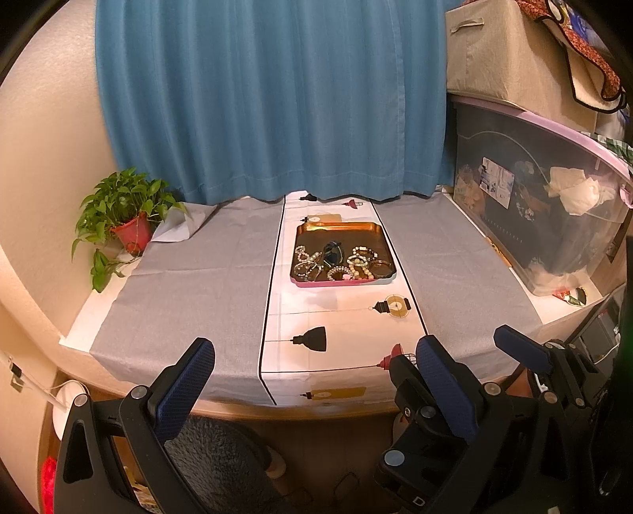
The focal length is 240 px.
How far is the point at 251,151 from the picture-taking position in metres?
0.769

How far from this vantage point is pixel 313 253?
25.63 inches

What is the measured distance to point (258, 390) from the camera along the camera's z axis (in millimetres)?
435

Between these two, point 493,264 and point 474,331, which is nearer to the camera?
point 474,331

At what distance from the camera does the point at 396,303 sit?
500 mm

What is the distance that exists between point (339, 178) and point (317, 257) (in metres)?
0.344

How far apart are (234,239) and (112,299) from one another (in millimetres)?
459

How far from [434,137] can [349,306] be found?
0.654m

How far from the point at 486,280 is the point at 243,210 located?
845 mm

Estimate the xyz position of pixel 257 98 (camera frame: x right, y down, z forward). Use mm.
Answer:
(-180, -539, 619)

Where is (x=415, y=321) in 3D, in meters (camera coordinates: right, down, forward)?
(0.206, 0.109, 0.461)

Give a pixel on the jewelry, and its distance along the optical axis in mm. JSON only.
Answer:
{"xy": [348, 276], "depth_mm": 566}

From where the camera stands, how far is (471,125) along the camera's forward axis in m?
0.585

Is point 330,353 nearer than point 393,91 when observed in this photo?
Yes

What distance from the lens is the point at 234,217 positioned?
0.846m

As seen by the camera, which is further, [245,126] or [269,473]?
[245,126]

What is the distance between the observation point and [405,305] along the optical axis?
0.496 metres

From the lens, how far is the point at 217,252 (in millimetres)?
687
